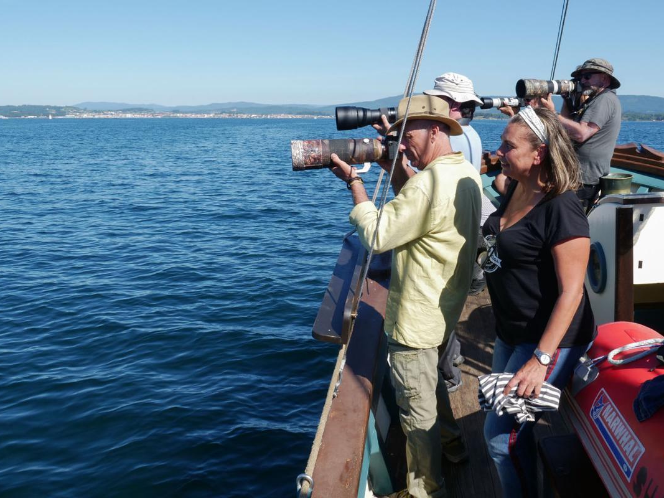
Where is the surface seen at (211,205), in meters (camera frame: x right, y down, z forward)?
(-4.30, -1.56, 20.21)

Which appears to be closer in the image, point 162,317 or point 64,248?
point 162,317

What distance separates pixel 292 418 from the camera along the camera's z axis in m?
5.98

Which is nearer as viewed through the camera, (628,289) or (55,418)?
(628,289)

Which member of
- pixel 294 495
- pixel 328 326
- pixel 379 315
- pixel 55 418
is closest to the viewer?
pixel 328 326

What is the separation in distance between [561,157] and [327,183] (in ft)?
87.7

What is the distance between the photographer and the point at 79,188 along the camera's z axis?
79.4 feet

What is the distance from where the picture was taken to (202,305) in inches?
372

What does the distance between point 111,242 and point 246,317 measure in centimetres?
667

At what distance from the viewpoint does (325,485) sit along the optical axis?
2025 millimetres

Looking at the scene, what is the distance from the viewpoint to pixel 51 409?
626 cm

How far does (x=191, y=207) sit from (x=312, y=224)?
16.4 ft

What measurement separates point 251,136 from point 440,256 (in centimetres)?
7852

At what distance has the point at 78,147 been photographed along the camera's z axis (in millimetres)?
53529

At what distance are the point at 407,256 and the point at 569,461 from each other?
1048mm

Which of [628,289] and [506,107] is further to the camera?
[506,107]

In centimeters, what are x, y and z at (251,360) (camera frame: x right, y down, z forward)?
(-106, 146, 747)

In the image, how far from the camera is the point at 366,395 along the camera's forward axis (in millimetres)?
2509

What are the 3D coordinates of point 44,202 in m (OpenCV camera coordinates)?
(-10.21, -1.65, 20.11)

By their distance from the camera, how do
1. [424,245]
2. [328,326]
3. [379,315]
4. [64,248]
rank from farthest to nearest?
[64,248] → [379,315] → [328,326] → [424,245]

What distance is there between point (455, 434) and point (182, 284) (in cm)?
855

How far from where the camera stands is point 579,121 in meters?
3.60

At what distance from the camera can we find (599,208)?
340 cm
